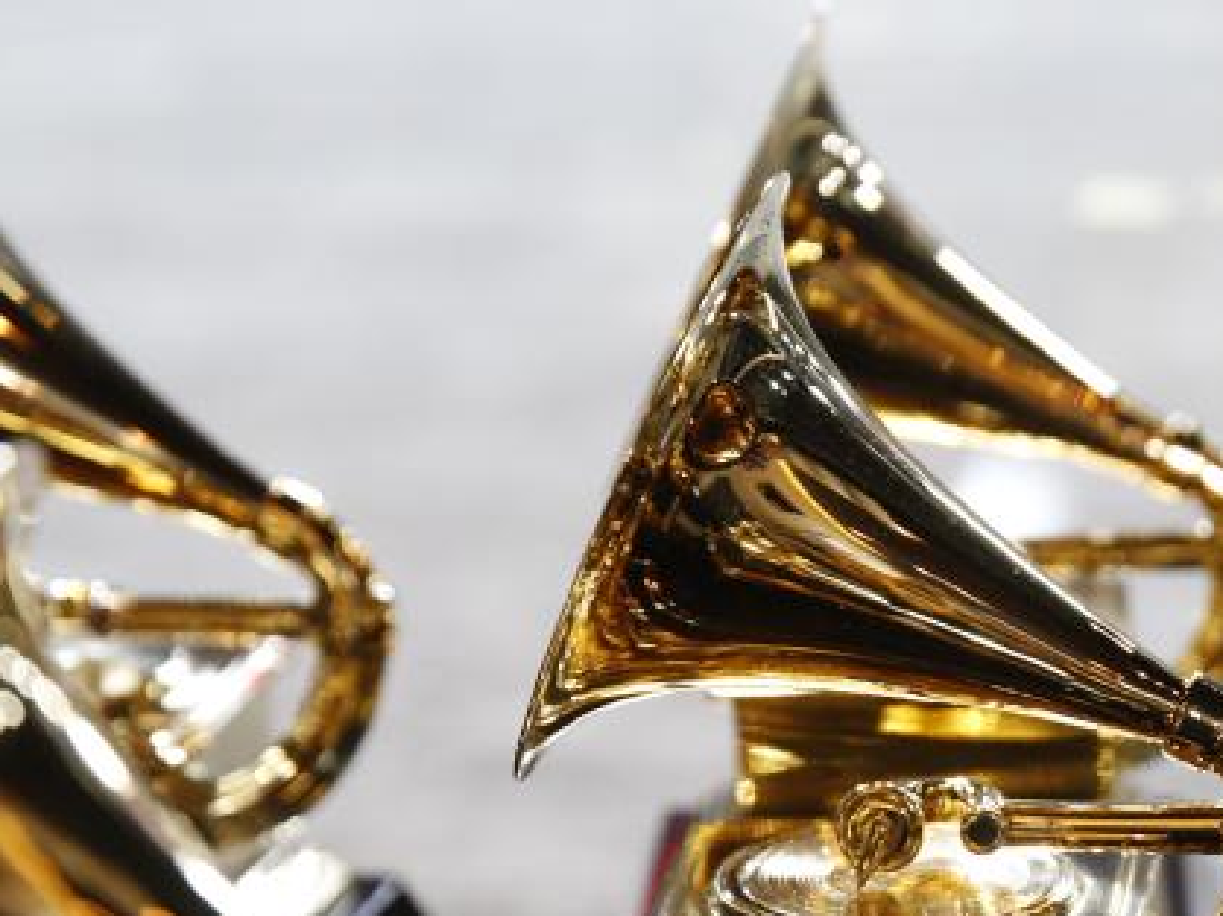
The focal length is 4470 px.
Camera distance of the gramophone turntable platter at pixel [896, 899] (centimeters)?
86.3cm

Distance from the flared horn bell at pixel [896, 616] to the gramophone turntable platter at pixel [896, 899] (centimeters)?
5.9cm

